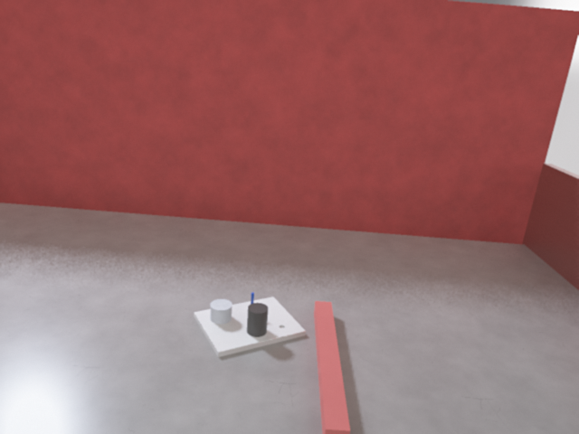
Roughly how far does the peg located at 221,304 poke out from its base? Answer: 2.5 centimeters
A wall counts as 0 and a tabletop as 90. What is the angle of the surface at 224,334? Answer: 90°
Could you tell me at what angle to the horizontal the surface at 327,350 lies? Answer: 0°
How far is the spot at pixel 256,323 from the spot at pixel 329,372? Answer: 13.6 centimeters
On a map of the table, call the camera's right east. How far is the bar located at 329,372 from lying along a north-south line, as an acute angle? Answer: 1°
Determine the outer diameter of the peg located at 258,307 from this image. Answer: 3.1 centimeters
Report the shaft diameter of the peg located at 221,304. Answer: 3.4 centimeters
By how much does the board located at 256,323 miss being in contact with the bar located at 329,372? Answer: 1.6 centimeters
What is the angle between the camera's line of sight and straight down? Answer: 71°
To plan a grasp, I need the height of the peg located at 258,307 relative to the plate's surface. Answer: 4.1 centimeters
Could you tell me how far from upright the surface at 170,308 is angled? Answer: 90°
